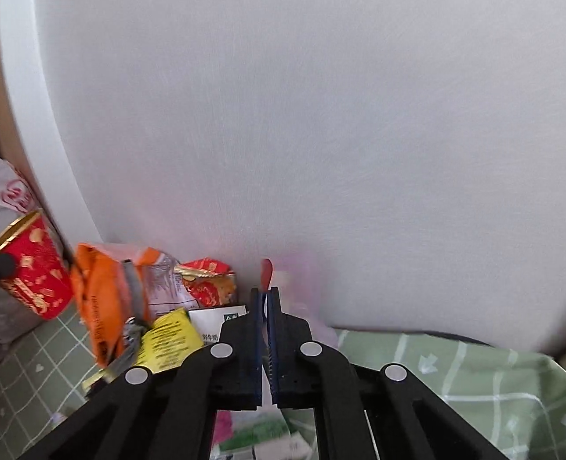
Measure how far the point at x=194, y=179 and the point at x=208, y=233 are from each other.
[A] 5.5 cm [B] 2.0 cm [C] 3.3 cm [D] 1.2 cm
A
Estimate the extra distance from the camera to the point at x=194, y=179 compared with the point at x=484, y=175.
[A] 16.6 cm [B] 9.0 cm
B
How far does the point at x=471, y=323 lie from the point of view of this shot?
[A] 8.9 cm [B] 17.8 cm
B
Any idea how far the point at x=484, y=175 is from the point at x=129, y=282?
[A] 18.8 cm [B] 27.9 cm [C] 12.7 cm
B
The point at x=208, y=233 or the point at x=460, y=236, which one's closer?
[A] the point at x=460, y=236 [B] the point at x=208, y=233
A
the depth at the point at x=129, y=282?
[A] 13.5 cm [B] 21.3 cm
B
What's the camera depth reading for the point at x=255, y=207?
[A] 20.3 cm [B] 2.0 cm [C] 9.4 cm [D] 4.4 cm
A
